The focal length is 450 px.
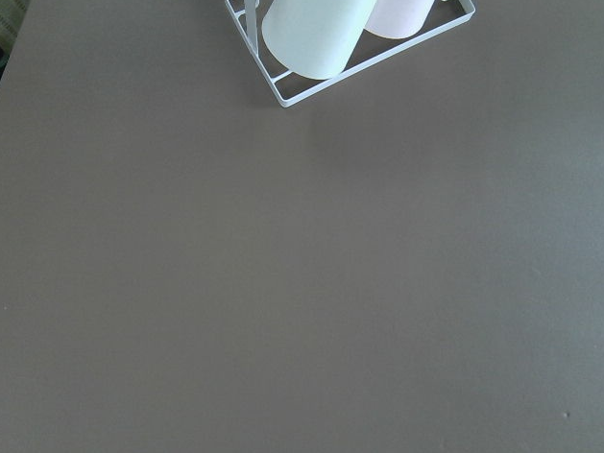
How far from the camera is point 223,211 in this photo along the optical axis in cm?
41.3

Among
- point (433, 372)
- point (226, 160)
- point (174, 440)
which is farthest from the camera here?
point (226, 160)

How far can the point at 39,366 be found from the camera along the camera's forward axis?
1.228ft

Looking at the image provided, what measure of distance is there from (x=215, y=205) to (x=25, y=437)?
24.7 cm

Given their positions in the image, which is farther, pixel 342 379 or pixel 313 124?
pixel 313 124

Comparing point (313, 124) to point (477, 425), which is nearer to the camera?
point (477, 425)

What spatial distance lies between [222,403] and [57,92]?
327 millimetres

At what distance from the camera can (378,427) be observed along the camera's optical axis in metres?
0.37

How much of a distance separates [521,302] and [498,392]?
0.08m

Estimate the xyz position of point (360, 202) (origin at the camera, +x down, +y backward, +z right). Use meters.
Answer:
(-0.023, -0.414, 0.054)

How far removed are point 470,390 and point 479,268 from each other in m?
0.11

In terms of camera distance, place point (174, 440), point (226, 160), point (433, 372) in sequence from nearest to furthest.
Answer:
1. point (174, 440)
2. point (433, 372)
3. point (226, 160)

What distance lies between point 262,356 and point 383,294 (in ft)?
0.39

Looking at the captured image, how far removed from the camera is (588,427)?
36.7 cm

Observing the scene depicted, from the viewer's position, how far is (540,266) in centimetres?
40.2

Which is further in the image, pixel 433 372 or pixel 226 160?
pixel 226 160

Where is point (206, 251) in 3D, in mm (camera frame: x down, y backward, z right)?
(23, -406, -86)

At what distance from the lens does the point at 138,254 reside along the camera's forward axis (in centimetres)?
40.4

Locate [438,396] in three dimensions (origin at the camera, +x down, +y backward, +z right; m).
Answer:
(0.146, -0.382, 0.117)

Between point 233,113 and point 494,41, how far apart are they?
262 millimetres

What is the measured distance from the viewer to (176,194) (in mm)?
415

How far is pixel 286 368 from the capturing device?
38.6cm

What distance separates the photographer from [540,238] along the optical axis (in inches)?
16.09
